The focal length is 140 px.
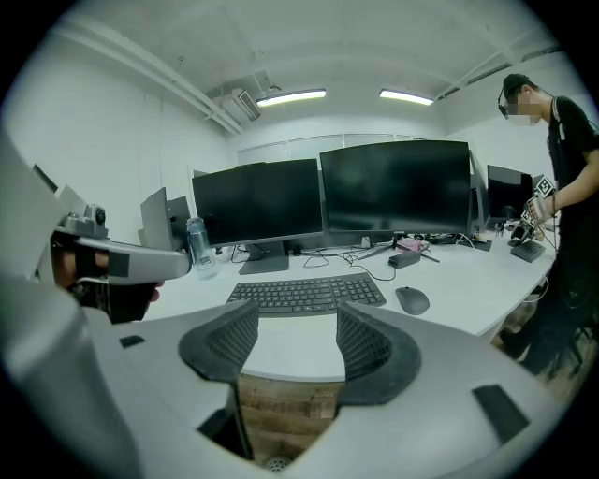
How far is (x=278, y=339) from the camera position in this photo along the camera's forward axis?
0.25 m

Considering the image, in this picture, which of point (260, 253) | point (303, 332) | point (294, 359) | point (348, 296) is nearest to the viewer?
point (294, 359)

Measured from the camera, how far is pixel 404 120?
2.26m

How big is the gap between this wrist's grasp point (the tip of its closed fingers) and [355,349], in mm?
61

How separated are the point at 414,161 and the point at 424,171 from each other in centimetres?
5.5

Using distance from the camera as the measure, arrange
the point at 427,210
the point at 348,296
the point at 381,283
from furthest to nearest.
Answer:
the point at 427,210, the point at 381,283, the point at 348,296

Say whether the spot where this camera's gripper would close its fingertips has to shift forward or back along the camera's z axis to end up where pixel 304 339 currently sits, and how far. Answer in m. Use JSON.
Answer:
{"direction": "forward", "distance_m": 0.139}

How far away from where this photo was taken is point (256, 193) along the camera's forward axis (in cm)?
54.3

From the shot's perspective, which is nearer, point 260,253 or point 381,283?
point 381,283

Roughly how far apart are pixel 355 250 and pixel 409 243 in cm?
26.4

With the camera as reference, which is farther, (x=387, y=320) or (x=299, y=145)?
(x=299, y=145)

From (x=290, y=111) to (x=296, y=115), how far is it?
0.533ft

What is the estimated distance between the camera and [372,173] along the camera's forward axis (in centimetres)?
48.7

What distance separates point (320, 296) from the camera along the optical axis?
13.67 inches

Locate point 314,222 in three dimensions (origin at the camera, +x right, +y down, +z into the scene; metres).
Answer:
(0.068, -0.054, 0.590)

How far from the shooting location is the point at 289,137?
268.8 centimetres

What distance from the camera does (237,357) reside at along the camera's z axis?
2.84 inches

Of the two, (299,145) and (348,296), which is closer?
(348,296)

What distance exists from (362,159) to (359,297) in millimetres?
485

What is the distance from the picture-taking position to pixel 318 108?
8.071ft

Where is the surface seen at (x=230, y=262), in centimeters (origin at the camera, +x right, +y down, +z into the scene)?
(-35.4, 14.4, 69.0)

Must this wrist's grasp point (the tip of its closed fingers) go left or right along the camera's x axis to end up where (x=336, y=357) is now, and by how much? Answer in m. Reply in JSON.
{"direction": "right", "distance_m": 0.073}

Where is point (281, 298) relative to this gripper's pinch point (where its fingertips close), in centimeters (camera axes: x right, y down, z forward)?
(-3.9, 11.6, 24.6)

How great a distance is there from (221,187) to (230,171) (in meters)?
0.07

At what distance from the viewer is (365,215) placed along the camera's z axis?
0.56 meters

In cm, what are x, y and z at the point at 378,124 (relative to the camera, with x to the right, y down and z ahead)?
(175.3, -241.7, 239.8)

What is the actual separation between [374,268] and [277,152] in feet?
10.14
